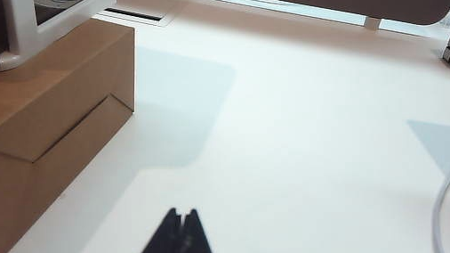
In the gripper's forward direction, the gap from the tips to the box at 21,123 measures 119 millimeters.
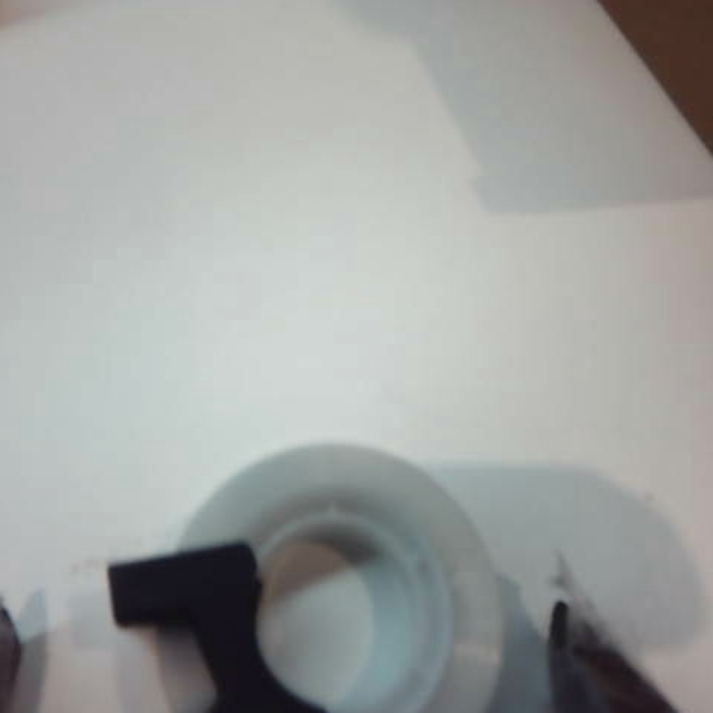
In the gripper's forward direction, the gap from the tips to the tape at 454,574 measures 10 millimeters.
